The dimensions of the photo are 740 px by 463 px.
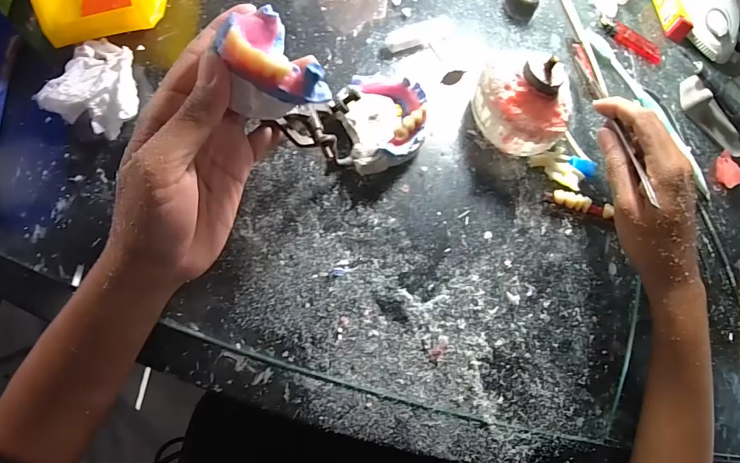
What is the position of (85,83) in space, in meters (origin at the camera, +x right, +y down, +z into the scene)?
(-0.213, -0.121, 0.267)

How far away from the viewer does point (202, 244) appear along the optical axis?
0.697 feet

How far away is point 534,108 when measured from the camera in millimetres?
272

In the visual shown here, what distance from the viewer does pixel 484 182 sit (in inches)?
12.21

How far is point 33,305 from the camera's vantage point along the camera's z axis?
255 mm

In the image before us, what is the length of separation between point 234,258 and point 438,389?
6.40 inches

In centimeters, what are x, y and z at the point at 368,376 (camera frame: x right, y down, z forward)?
(0.1, 9.3, 26.7)

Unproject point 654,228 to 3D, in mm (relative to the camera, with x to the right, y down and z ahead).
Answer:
(189, -5, 237)

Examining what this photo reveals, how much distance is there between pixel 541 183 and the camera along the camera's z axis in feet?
1.032

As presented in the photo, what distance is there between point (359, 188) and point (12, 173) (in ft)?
0.952

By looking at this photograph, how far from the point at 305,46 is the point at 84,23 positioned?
18.7 cm

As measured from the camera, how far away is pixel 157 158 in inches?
6.39

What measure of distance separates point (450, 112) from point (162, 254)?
0.233 meters

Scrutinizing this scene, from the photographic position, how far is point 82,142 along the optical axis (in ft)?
0.922

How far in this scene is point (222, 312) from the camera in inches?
10.49

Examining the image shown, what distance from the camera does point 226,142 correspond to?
22.1 centimetres
